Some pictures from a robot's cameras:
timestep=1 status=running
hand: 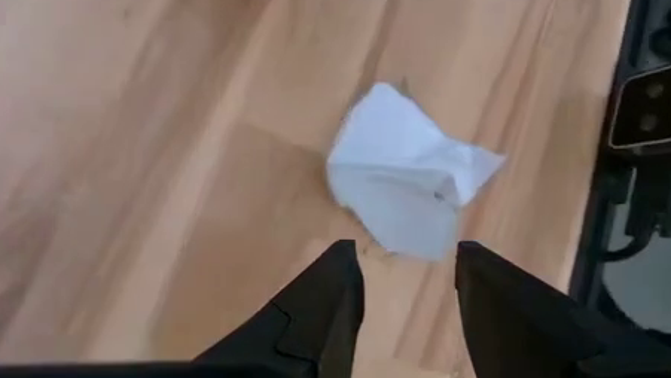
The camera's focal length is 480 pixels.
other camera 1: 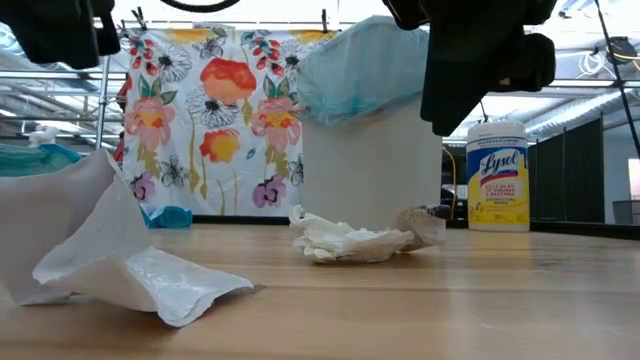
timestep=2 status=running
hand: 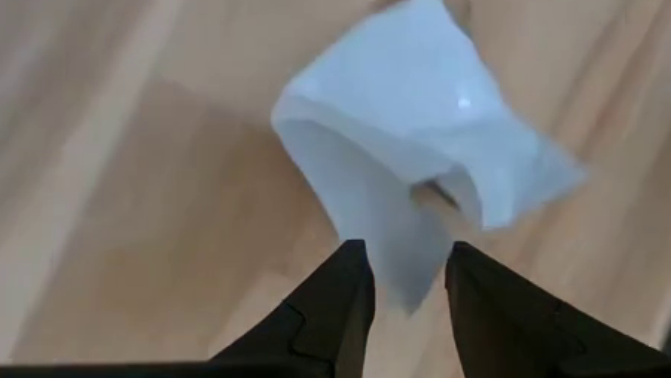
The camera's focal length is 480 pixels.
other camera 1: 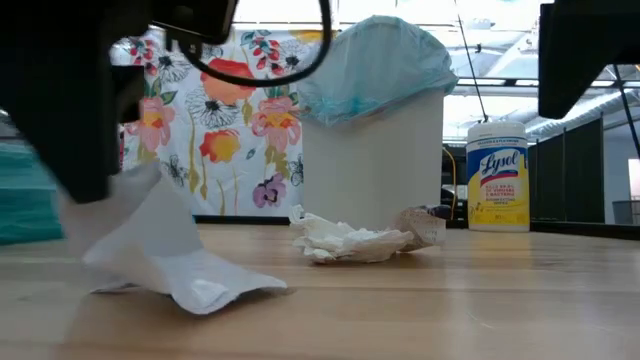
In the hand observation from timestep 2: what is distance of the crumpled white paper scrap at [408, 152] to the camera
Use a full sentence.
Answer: The picture puts the crumpled white paper scrap at [408, 152] at a depth of 13.3 cm.
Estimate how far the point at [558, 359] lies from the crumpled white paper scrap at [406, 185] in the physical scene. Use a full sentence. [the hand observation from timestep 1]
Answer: The straight-line distance between the crumpled white paper scrap at [406, 185] and the point at [558, 359] is 14.8 cm.
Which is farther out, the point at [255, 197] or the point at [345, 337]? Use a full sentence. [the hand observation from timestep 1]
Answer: Of the pair the point at [255, 197] and the point at [345, 337], the one farther out is the point at [255, 197].
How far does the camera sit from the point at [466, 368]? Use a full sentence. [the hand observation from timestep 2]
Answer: The z-distance from the camera to the point at [466, 368] is 8.9 cm.
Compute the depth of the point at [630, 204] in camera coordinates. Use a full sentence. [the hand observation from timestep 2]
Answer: The estimated depth of the point at [630, 204] from the camera is 15.1 cm.
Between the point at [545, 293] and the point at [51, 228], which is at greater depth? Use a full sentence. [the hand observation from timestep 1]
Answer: From the camera's viewpoint, the farther of the point at [545, 293] and the point at [51, 228] is the point at [51, 228].
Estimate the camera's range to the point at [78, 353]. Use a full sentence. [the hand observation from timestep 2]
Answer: The estimated depth of the point at [78, 353] from the camera is 12.7 cm.
